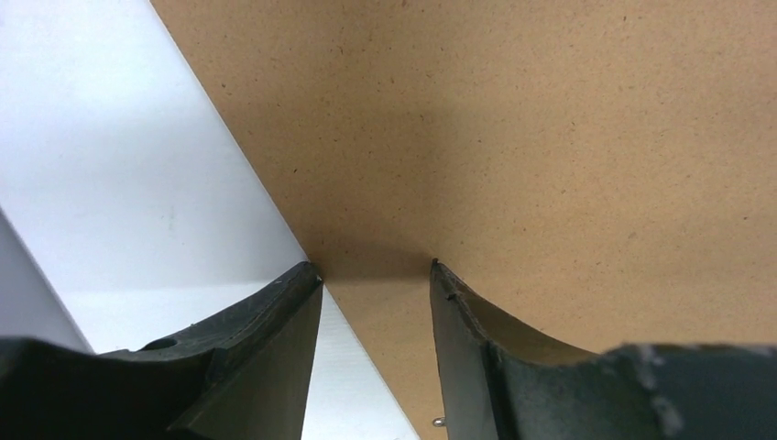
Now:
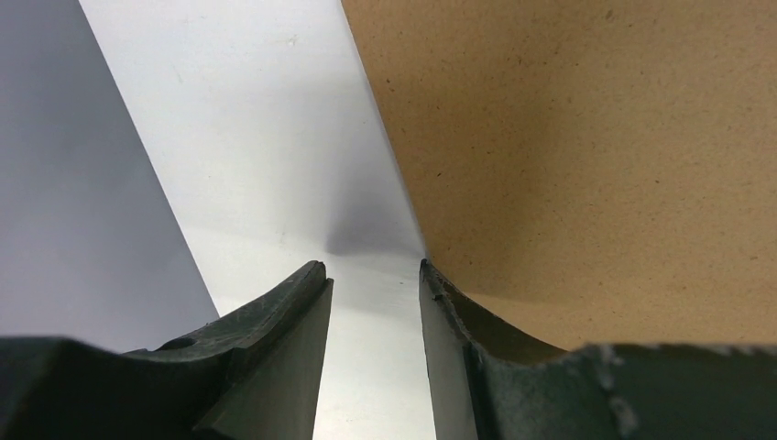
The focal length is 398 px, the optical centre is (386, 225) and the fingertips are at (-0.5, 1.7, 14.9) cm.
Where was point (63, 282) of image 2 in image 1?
out of view
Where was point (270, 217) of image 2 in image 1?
[153, 199]
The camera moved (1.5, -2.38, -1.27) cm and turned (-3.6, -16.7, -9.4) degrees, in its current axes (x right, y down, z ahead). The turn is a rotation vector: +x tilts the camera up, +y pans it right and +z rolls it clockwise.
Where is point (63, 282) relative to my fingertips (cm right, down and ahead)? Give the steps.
Match in image 1: out of view, so can't triangulate
Depth ≈ 17.8 cm
Right of the camera ≈ -14.7 cm
Down from the camera ≈ 2.6 cm
From the fingertips = (right, down, depth) - fingertips = (-14.7, 2.6, 17.8) - (-0.5, 1.7, 14.9) = (-14.2, 0.9, 2.9) cm
Between the fingers? no
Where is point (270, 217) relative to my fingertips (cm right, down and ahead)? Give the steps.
Match in image 1: (153, 199)
Lens distortion: small
Without the rotation = (153, 199) rotated by (3.6, 16.7, 9.4) degrees = (296, 153)
Disparity in y = 153 - 217 = -64 px
Pixels from centre = 153 - 225 = -72 px
Depth = (focal length * move down - pixels from centre * move ahead) / disparity = (398 * (-2.38) - (-72) * (-1.27)) / (-64) = (-947.24 - 91.44) / (-64) = -1038.68 / (-64) = 16.2 cm
Right of the camera = (x - centre x) * depth / focal length = (270 - 386) * 16.2 / 398 = -4.7 cm
Down from the camera = (y - centre y) * depth / focal length = (217 - 225) * 16.2 / 398 = -0.3 cm
From the fingertips = (right, down, depth) - fingertips = (-4.7, -0.3, 16.2) - (-0.5, 1.7, 14.9) = (-4.2, -2.0, 1.3) cm
Between the fingers? no
